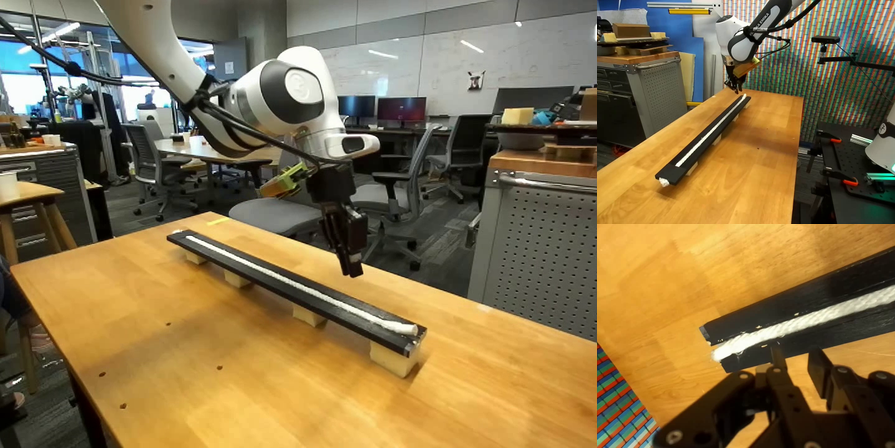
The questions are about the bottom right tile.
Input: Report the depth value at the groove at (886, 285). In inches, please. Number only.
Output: 7
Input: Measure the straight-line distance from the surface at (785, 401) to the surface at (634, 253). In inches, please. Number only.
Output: 13
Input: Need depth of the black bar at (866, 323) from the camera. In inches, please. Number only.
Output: 8
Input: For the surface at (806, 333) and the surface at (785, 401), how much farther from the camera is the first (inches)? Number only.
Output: 5
